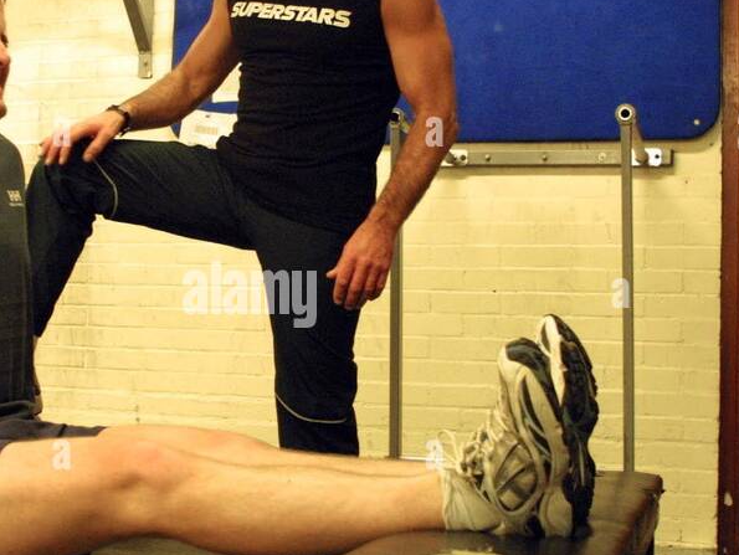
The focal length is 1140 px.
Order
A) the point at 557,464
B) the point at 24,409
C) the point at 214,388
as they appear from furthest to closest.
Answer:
the point at 214,388, the point at 24,409, the point at 557,464

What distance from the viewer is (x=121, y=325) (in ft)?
13.9

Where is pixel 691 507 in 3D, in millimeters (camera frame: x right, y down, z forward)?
(1018, 735, 3726)

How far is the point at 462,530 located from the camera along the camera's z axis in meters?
1.46

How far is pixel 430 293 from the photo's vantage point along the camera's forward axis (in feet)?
13.0

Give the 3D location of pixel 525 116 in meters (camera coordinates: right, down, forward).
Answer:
(0.51, -0.53, 3.89)

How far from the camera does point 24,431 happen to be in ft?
5.53

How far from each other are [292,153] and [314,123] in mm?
84

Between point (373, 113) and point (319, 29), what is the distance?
20 centimetres

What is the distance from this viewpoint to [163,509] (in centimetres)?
152

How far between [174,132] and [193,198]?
71.7 inches

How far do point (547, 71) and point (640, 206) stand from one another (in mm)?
536

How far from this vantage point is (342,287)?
7.39 feet

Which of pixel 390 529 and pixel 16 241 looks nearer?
pixel 390 529

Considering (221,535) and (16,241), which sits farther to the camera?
(16,241)

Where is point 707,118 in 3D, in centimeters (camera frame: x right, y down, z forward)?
(106, -50, 378)

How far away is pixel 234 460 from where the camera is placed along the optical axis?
1.54 m

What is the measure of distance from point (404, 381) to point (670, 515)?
3.16 feet

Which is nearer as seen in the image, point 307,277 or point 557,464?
point 557,464

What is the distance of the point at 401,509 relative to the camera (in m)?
1.48

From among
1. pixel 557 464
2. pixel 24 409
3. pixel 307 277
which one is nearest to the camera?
pixel 557 464

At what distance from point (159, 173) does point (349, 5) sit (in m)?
0.52

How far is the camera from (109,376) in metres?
4.22
